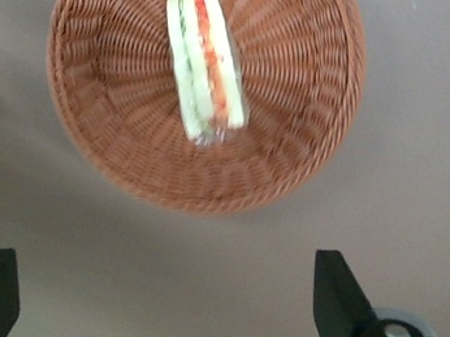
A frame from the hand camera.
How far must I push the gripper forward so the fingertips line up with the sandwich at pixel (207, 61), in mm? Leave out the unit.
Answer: 274
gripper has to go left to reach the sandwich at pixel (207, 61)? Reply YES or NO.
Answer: NO.
